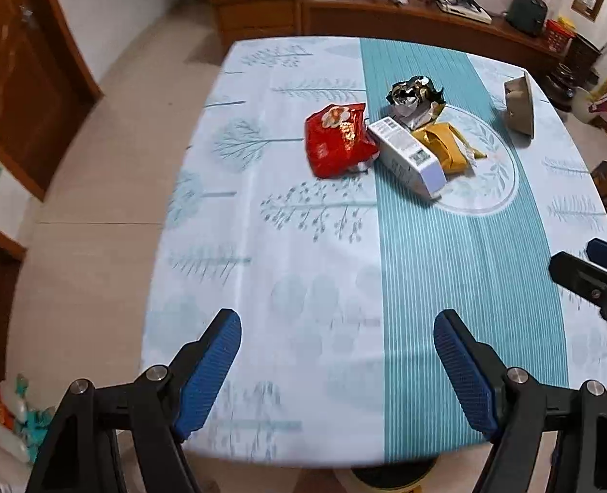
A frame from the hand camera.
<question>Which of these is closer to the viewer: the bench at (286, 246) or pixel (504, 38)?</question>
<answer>The bench at (286, 246)</answer>
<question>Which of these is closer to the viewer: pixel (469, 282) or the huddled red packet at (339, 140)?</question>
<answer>Pixel (469, 282)</answer>
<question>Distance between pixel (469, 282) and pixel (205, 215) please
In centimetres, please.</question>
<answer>Roughly 29.6 cm</answer>
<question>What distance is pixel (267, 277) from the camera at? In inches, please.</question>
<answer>Roughly 11.5 in</answer>
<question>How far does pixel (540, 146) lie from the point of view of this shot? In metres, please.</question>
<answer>Roughly 0.349 m</answer>
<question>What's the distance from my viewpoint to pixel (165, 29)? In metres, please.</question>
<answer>Roughly 1.964 m</answer>
